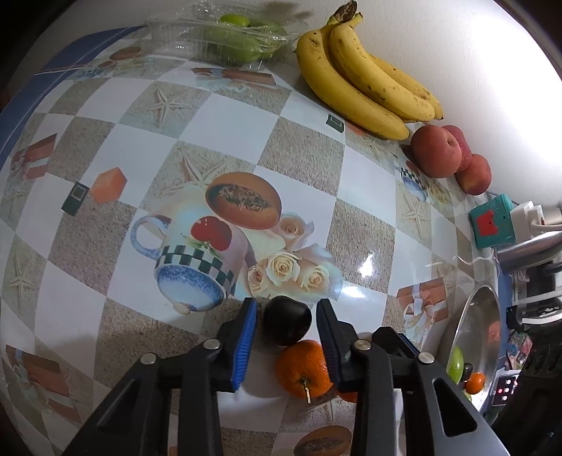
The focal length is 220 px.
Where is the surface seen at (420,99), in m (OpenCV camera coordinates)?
(0.158, -0.172, 0.169)

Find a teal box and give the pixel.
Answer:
[491, 224]

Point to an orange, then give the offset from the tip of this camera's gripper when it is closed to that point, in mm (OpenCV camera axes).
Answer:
(303, 371), offset (10, 31, -30)

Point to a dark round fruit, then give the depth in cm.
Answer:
(287,324), 11.3 cm

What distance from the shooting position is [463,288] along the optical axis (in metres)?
0.213

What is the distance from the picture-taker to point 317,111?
0.615 feet

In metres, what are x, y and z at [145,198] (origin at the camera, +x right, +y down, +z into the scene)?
(-0.093, -0.033, 0.120)

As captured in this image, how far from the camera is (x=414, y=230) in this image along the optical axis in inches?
7.57

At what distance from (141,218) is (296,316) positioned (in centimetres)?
11.5

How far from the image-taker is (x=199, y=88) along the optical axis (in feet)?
0.489

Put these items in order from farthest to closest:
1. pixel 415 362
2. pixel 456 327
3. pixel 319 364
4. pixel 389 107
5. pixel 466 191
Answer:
pixel 466 191 → pixel 389 107 → pixel 456 327 → pixel 319 364 → pixel 415 362

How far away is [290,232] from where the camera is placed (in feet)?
0.485

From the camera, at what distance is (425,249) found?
0.194 meters

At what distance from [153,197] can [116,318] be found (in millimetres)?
83

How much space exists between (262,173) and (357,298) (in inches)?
4.59

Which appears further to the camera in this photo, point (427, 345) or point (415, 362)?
point (427, 345)

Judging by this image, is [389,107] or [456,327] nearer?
[456,327]

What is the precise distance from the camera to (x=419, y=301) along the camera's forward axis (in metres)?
0.176

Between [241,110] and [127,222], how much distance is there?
129 mm

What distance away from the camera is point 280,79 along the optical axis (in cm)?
19.0
